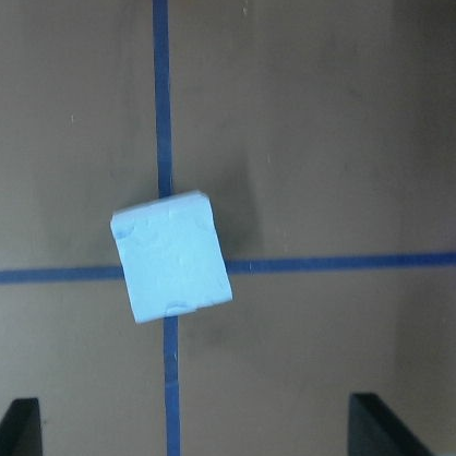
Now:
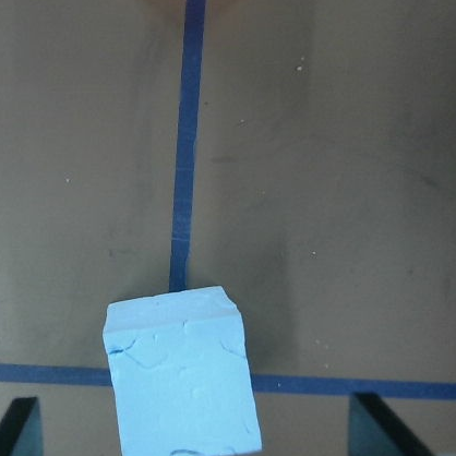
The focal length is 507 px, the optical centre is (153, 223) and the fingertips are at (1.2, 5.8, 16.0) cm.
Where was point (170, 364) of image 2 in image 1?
[161, 242]
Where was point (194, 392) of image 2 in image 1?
[180, 260]
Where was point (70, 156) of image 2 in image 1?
[73, 100]
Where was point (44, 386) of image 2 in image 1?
[70, 283]
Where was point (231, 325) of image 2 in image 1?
[203, 210]
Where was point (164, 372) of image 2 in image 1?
[157, 248]
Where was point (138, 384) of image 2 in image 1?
[139, 258]
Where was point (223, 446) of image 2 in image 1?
[204, 298]
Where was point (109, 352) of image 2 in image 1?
[116, 239]
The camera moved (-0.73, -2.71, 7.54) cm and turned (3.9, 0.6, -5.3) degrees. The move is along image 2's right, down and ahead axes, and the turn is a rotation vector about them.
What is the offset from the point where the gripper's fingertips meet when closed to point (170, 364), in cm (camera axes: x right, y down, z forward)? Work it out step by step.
Match in image 1: (161, 242)
Lens distortion: small
Without the rotation = (161, 242) rotated by (-3.9, -0.6, 5.3) degrees = (152, 277)
Parallax in y = 277 − 364 = -87 px
Pixels from centre = 277 − 223 = 54 px
Depth = (focal length × move down − pixels from centre × move ahead) ÷ parallax = (507 × (-2.71) − 54 × 7.54) ÷ (-87) = (-1373.97 − 407.16) ÷ (-87) = -1781.13 ÷ (-87) = 20.5 cm
Right of the camera = (x − centre x) × depth ÷ focal length = (170 − 153) × 20.5 ÷ 507 = 0.7 cm
Down from the camera = (y − centre y) × depth ÷ focal length = (364 − 223) × 20.5 ÷ 507 = 5.7 cm
From the fingertips = (right, down, depth) − fingertips = (0.7, 5.7, 20.5) − (1.2, 5.8, 16.0) = (-0.5, -0.1, 4.5) cm
If I closed now, would that point be between the fingertips? no
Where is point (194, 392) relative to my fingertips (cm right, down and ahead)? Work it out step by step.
Match in image 1: (180, 260)
Lens distortion: small
Without the rotation = (180, 260) rotated by (-3.9, -0.6, 5.3) degrees = (170, 297)
Parallax in y = 297 − 392 = -95 px
Pixels from centre = 297 − 223 = 74 px
Depth = (focal length × move down − pixels from centre × move ahead) ÷ parallax = (507 × (-2.71) − 74 × 7.54) ÷ (-95) = (-1373.97 − 557.96) ÷ (-95) = -1931.93 ÷ (-95) = 20.3 cm
Right of the camera = (x − centre x) × depth ÷ focal length = (194 − 153) × 20.3 ÷ 507 = 1.6 cm
Down from the camera = (y − centre y) × depth ÷ focal length = (392 − 223) × 20.3 ÷ 507 = 6.8 cm
From the fingertips = (right, down, depth) − fingertips = (1.6, 6.8, 20.3) − (1.2, 5.8, 16.0) = (0.4, 1.0, 4.3) cm
If I closed now, would that point be between the fingertips? no
